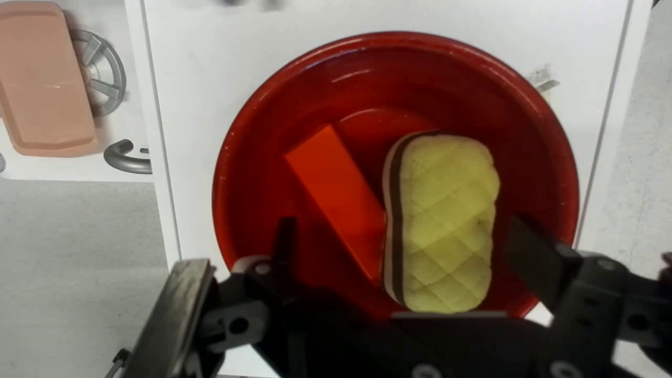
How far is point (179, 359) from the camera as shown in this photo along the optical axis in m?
0.080

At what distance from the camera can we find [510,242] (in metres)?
0.160

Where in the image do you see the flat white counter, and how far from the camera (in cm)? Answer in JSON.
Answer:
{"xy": [57, 171], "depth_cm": 65.7}

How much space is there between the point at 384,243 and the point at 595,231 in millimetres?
120

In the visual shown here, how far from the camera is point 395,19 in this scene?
7.66 inches

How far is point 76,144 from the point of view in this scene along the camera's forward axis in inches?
24.27

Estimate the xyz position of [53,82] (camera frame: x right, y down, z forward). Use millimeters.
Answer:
(-428, -162, 586)

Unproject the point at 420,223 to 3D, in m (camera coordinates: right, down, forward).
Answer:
(0.037, 0.015, 0.165)

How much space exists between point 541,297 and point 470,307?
0.040 metres

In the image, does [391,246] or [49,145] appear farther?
[49,145]

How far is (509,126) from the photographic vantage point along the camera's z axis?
0.563ft

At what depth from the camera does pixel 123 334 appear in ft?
4.479

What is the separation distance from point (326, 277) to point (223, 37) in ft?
0.461

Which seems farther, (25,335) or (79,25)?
(25,335)

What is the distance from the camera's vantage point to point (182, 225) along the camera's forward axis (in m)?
0.241

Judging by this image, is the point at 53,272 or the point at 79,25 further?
the point at 53,272

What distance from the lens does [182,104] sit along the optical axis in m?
0.217

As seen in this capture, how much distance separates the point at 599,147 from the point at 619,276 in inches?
4.54

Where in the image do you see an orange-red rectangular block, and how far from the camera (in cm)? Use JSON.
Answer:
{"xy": [336, 196], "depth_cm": 20.1}
